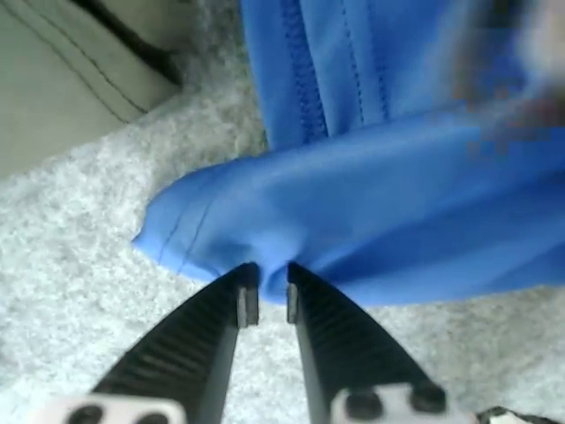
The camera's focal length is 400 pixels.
### I want the depth gap: how far behind the point at (101, 49) is the point at (234, 150)? Answer in cm. Digits only.
3.1

### How far off is the point at (392, 314) from whoever took this picture? Answer in cm. Digits only.
15.5

### I'd like the distance from the camera to the point at (282, 400). Answer in cm. Digits only.
17.7

